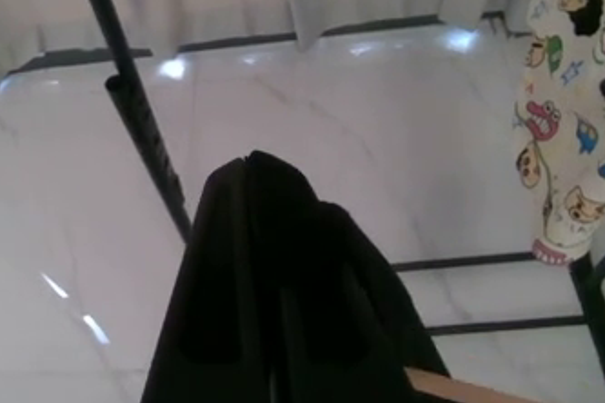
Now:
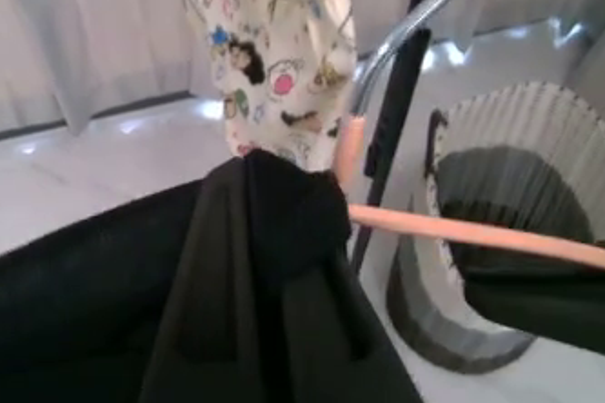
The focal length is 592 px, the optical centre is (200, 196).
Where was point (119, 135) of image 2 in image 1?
[347, 56]
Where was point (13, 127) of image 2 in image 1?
[241, 36]
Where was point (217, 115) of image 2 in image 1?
[471, 51]
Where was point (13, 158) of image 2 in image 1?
[236, 68]
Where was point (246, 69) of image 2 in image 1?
[575, 14]
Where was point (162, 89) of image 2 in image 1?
[406, 11]
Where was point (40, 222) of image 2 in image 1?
[256, 138]
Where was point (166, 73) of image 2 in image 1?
out of view
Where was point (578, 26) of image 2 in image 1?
out of view
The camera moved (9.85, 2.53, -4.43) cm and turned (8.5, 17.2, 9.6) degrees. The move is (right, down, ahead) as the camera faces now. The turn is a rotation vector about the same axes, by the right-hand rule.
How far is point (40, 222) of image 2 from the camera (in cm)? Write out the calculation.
Match in image 1: (256, 138)
Lens distortion: small
Without the rotation = (256, 138) rotated by (-8.5, -17.2, -9.6) degrees = (74, 233)
Disparity in x = 74 − 40 = 34 px
Pixels from centre = 74 − 200 = -126 px
Depth = (focal length × move right − pixels from centre × move ahead) ÷ disparity = (592 × 9.85 − (-126) × (-4.43)) ÷ 34 = (5831.2 − 558.18) ÷ 34 = 5273.02 ÷ 34 = 155.1 cm
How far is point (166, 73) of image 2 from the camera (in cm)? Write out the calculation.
Match in image 1: out of view, so can't triangulate
Depth by eye ≈ 172.6 cm
